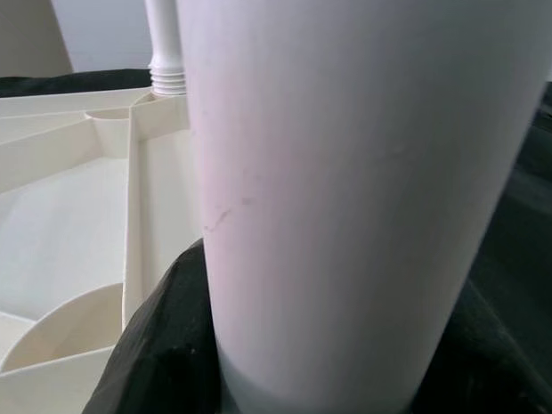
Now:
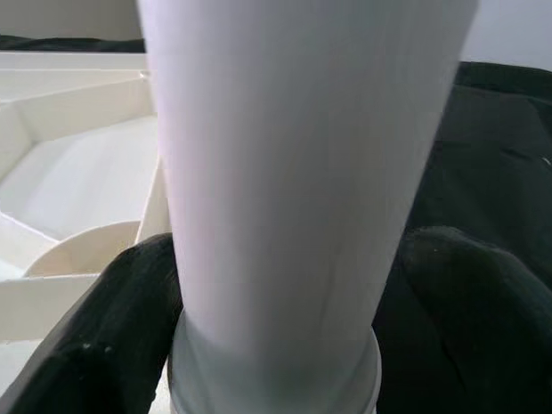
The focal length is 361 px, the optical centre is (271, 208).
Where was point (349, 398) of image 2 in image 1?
out of view
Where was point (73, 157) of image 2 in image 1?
[23, 213]
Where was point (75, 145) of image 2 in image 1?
[22, 199]
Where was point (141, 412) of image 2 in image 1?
on the gripper
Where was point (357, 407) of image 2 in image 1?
out of view
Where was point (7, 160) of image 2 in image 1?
out of view
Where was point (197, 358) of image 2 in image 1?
out of view
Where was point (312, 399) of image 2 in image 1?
out of view
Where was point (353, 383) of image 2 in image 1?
out of view
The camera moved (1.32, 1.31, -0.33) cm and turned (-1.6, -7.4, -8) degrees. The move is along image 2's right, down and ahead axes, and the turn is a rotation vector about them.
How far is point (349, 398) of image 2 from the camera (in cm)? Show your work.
In image 1: out of view, so can't triangulate
Estimated depth ≈ 6.8 cm
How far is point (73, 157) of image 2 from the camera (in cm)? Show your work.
In image 1: (23, 213)
Lens distortion: small
With the camera's turn undone = (23, 213) rotated by (1.6, 7.4, 8) degrees = (88, 174)
Parallax in y = 174 - 157 = 17 px
Pixels from centre = 174 - 208 = -34 px
Depth = (focal length · move down - pixels from centre · move ahead) / parallax = (361 · 1.31 - (-34) · (-0.33)) / 17 = (472.91 - 11.22) / 17 = 461.69 / 17 = 27.2 cm
